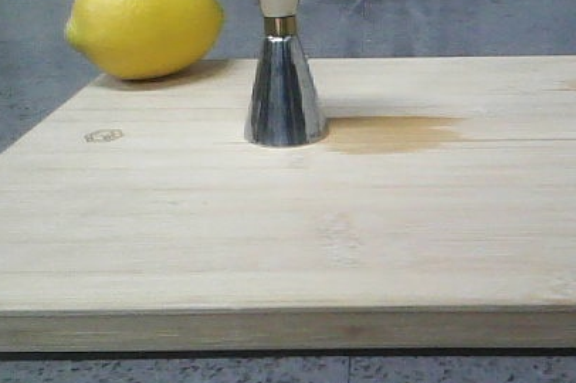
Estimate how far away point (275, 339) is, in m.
0.207
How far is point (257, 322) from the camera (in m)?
0.204
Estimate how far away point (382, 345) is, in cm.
20.7
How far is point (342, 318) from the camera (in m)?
0.204
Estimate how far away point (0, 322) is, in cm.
20.4
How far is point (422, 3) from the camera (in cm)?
75.7
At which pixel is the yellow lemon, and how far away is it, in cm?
(135, 23), 37.7 cm
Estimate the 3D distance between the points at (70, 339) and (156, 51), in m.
0.214
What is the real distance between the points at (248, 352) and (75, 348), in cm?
5.2
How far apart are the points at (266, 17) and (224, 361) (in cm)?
16.1
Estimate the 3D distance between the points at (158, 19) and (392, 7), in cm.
41.5
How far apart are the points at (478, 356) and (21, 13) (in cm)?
72.4
